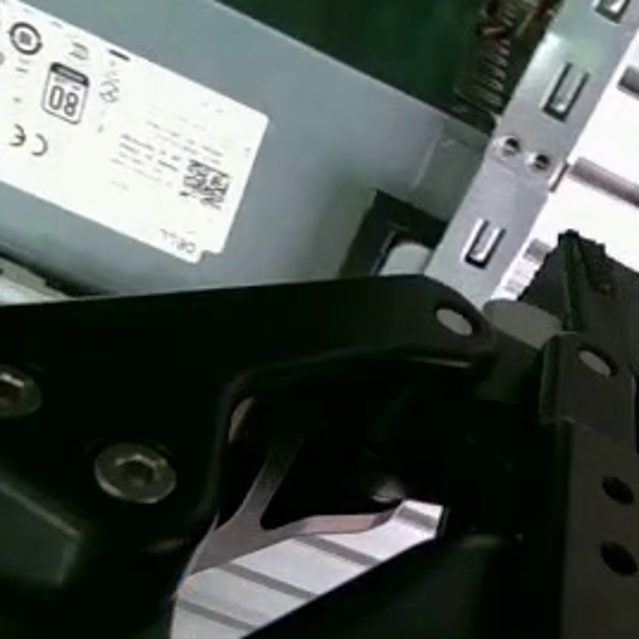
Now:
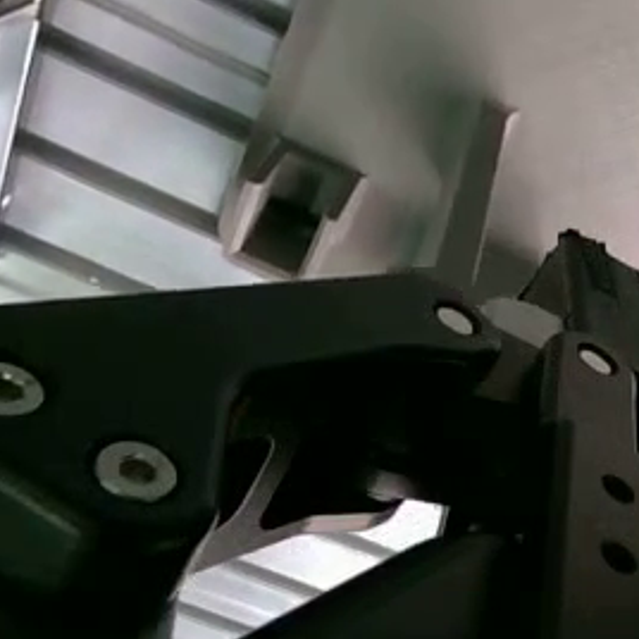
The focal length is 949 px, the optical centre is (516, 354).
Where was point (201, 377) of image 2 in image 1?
on the gripper
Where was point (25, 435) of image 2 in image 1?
on the gripper
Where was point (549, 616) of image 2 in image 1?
on the gripper
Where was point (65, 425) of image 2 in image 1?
on the gripper
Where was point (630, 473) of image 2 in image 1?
on the gripper
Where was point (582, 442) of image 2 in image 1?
on the gripper
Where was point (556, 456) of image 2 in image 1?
on the gripper
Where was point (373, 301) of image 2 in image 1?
on the gripper
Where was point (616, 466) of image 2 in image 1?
on the gripper
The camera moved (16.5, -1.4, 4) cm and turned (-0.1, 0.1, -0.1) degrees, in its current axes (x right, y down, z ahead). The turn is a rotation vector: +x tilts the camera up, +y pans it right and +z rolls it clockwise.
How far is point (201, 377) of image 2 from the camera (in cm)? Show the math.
Match in image 1: it moves with the camera, so can't triangulate
Depth ~ 8.8 cm
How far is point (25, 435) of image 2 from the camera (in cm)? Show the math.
Match in image 1: it moves with the camera, so can't triangulate
Depth ~ 7.4 cm
